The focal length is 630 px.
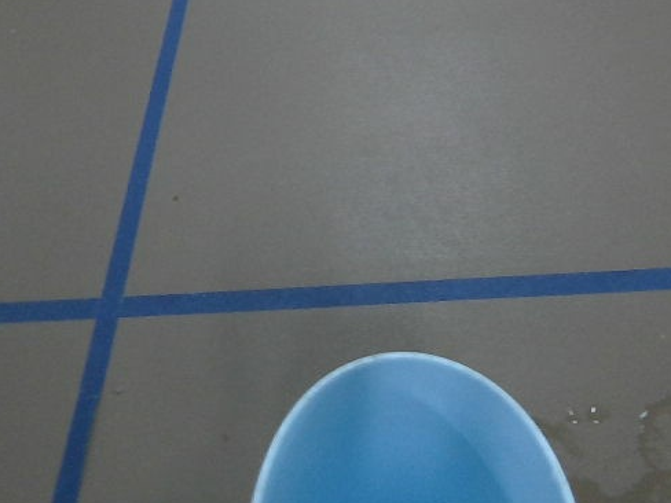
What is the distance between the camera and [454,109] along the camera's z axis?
0.328 meters

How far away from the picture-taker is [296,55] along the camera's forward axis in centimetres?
35.8

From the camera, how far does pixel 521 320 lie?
0.864 feet

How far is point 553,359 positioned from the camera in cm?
25.4

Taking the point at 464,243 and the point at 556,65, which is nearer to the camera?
the point at 464,243

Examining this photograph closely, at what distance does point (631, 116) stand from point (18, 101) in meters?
0.331

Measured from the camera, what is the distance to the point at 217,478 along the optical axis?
241 millimetres

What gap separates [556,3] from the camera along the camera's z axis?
14.33 inches

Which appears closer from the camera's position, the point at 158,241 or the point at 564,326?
the point at 564,326

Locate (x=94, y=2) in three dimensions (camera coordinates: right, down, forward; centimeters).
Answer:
(-15.3, -15.8, 39.8)

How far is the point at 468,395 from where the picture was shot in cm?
15.1

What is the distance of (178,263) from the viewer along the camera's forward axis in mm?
291

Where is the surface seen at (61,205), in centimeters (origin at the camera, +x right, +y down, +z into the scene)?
(-13.5, -2.3, 31.4)

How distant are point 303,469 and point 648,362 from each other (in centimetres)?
16.5

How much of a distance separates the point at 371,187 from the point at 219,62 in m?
0.126

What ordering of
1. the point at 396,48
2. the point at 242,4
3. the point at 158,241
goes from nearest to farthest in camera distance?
1. the point at 158,241
2. the point at 396,48
3. the point at 242,4

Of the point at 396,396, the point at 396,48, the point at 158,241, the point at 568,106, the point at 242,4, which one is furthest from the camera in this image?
the point at 242,4

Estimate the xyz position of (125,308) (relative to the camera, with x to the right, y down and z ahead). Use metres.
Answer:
(-0.092, 0.025, 0.282)

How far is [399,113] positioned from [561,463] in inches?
7.26

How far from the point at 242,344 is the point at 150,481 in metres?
0.062

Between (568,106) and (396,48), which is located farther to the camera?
(396,48)

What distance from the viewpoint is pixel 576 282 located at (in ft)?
0.888

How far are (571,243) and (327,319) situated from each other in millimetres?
113
